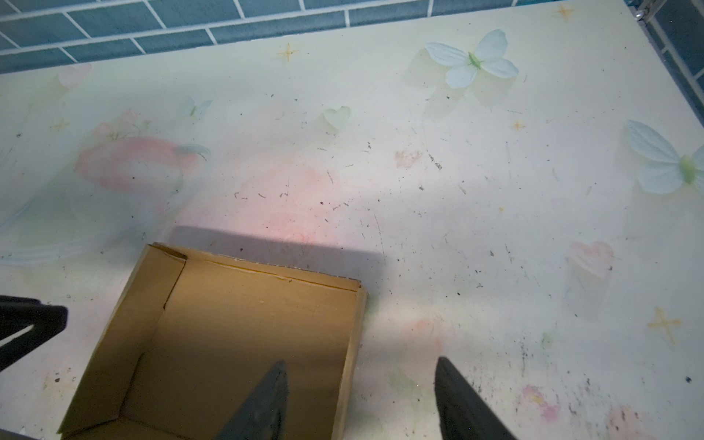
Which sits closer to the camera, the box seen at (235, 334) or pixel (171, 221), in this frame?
Comparing the box seen at (235, 334) and pixel (171, 221), the smaller distance from the camera belongs to the box seen at (235, 334).
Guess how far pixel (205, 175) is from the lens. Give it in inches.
Relative to the camera, pixel (205, 175) sits at a depth of 11.7 inches.
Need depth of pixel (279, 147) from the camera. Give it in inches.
Measured from the camera, pixel (279, 147) is 11.8 inches away.
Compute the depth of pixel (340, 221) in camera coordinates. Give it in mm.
The distance between the lens and pixel (340, 221) is 261 millimeters.
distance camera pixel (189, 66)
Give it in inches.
Pixel (189, 66) is at a depth of 14.4 inches.
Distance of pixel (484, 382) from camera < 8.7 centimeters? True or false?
False
